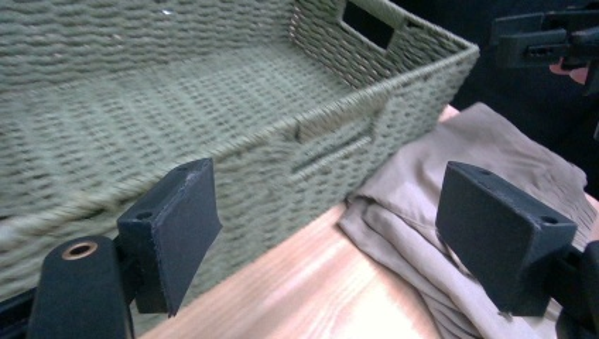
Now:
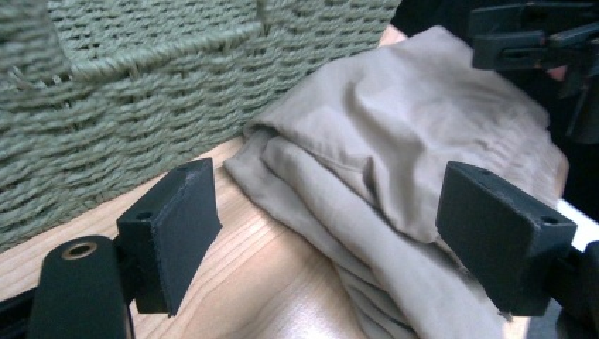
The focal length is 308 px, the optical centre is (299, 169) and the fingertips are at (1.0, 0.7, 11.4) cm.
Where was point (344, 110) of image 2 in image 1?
[417, 183]
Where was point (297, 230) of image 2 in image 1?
[393, 269]
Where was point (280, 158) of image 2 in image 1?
[378, 220]
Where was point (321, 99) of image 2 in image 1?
[402, 177]
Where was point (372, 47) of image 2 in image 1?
[431, 128]
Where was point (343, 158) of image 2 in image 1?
[422, 220]
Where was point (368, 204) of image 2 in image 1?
[441, 252]
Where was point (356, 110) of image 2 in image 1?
[426, 183]
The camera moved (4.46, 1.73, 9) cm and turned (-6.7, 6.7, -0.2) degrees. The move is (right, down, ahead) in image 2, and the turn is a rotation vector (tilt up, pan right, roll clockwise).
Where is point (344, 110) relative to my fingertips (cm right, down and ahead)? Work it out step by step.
In image 1: (417, 183)
Lens distortion: small
Corrected for the turn = (417, 183) rotated by (6.7, -6.7, 0.2) degrees = (377, 147)
Shift in y = 147 - 110 = 37 px
Pixels from centre = 147 - 169 = -22 px
Depth = (focal length · move down - pixels from centre · move ahead) / shift = (308 · 1.73 - (-22) · 9) / 37 = (532.84 - (-198)) / 37 = 730.84 / 37 = 19.8 cm
Right of the camera = (x - centre x) · depth / focal length = (344 - 299) · 19.8 / 308 = 2.9 cm
Down from the camera = (y - centre y) · depth / focal length = (110 - 169) · 19.8 / 308 = -3.8 cm
From the fingertips = (right, down, depth) - fingertips = (2.9, -3.8, 19.8) - (1.0, 0.7, 11.4) = (1.9, -4.5, 8.4) cm
Would the fingertips close on that exact spot? no
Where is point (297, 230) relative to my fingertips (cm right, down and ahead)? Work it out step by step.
In image 1: (393, 269)
Lens distortion: small
Corrected for the turn = (393, 269) rotated by (6.7, -6.7, 0.2) degrees = (352, 229)
Shift in x = 352 - 297 = 55 px
Pixels from centre = 352 - 299 = 53 px
Depth = (focal length · move right - pixels from centre · move ahead) / shift = (308 · 4.46 - 53 · 9) / 55 = (1373.68 - 477) / 55 = 896.68 / 55 = 16.3 cm
Right of the camera = (x - centre x) · depth / focal length = (297 - 299) · 16.3 / 308 = -0.1 cm
Down from the camera = (y - centre y) · depth / focal length = (230 - 169) · 16.3 / 308 = 3.2 cm
From the fingertips = (right, down, depth) - fingertips = (-0.1, 3.2, 16.3) - (1.0, 0.7, 11.4) = (-1.1, 2.5, 4.9) cm
Would the fingertips close on that exact spot? no
